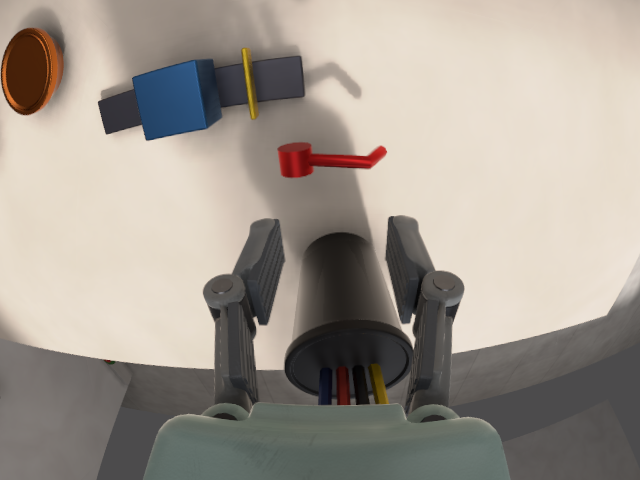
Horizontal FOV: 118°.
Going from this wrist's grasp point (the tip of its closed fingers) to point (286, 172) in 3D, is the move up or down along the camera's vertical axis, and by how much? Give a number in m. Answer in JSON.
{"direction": "up", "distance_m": 0.056}

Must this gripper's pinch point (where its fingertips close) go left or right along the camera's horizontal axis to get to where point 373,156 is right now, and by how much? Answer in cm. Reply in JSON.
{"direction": "right", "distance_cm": 3.1}

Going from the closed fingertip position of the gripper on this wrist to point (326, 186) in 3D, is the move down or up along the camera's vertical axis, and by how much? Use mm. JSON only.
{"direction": "up", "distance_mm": 58}

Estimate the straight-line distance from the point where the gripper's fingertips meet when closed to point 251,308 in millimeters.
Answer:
43

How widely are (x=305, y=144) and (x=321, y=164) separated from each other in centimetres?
2.2

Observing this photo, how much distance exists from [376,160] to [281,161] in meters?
0.07

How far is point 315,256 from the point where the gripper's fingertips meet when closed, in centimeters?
16.4

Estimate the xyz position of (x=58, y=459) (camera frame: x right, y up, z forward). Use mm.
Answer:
(-1550, -1301, 1036)

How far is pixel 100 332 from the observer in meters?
0.43

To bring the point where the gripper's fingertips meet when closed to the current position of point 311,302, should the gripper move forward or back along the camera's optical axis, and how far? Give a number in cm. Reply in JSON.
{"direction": "forward", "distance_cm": 11.0}

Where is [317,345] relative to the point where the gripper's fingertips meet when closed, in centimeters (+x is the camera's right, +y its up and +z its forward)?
(-0.8, -6.9, 7.7)

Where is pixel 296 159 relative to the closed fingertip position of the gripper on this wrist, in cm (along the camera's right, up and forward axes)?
(-2.3, 6.4, 8.0)

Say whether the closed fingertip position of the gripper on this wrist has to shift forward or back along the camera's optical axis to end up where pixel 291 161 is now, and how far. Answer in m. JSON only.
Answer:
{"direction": "forward", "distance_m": 0.081}

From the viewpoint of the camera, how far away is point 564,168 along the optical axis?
279 mm

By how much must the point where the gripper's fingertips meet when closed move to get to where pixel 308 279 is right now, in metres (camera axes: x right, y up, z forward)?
(-0.017, -0.029, 0.141)

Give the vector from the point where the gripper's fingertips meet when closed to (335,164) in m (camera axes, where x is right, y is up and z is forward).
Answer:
(0.005, 0.060, 0.081)

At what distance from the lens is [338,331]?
0.20 m

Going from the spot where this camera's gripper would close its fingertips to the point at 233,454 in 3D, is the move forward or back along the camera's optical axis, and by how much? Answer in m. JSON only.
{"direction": "back", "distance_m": 0.091}

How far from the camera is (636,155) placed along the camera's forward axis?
260mm
